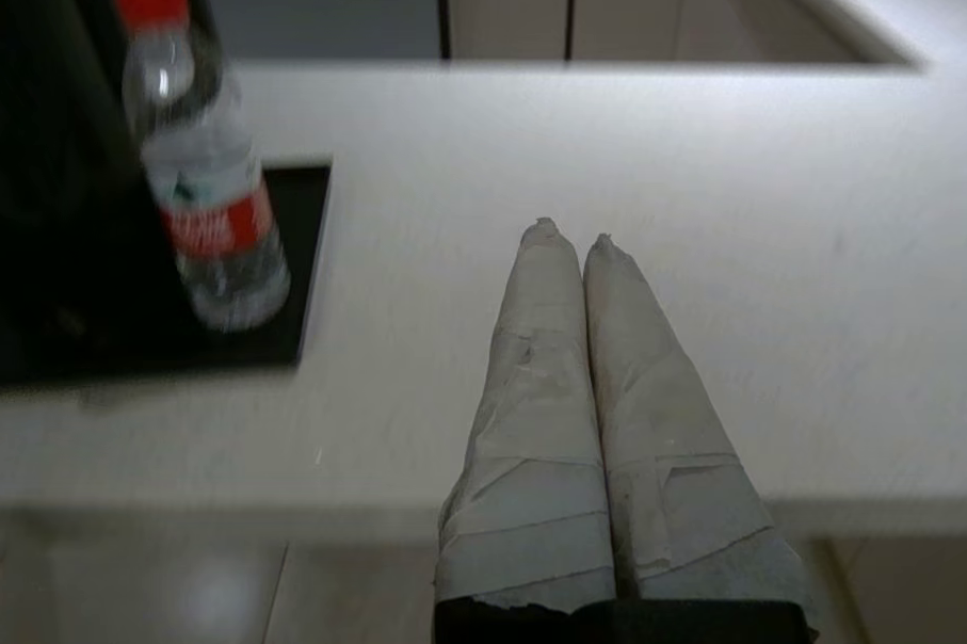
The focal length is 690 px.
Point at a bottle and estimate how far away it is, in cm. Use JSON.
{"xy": [179, 92], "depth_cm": 35.7}
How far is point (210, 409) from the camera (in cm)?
39.9
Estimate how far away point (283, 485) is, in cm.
36.2
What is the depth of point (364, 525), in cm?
36.2
